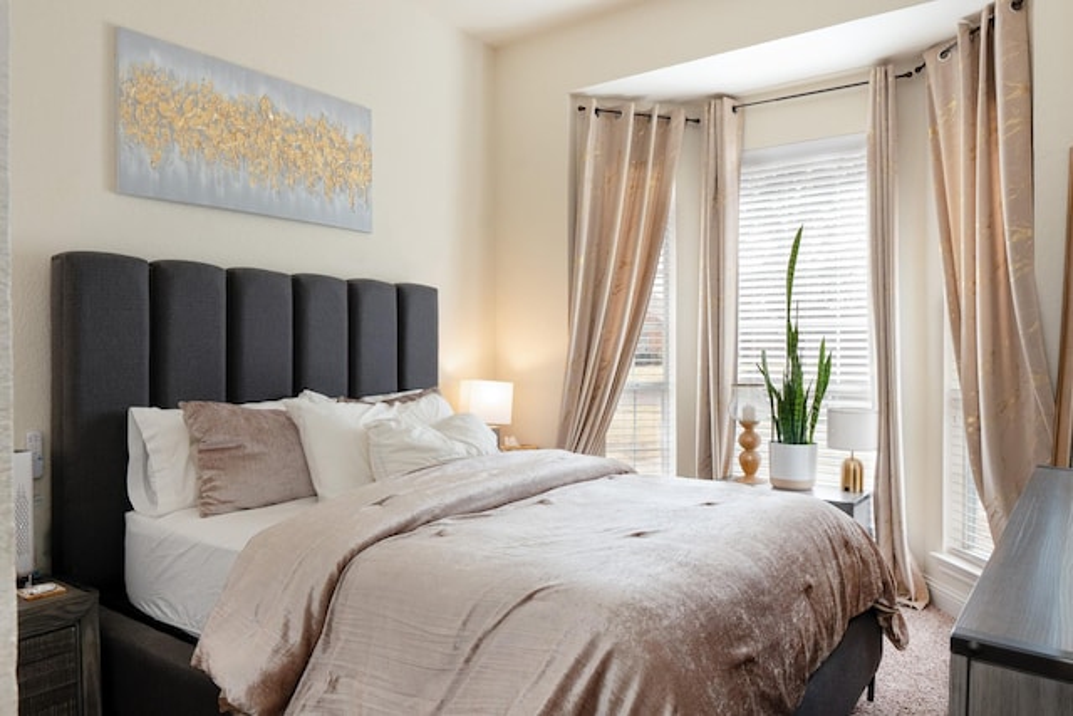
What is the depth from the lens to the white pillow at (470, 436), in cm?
301.6
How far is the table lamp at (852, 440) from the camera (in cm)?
338.7
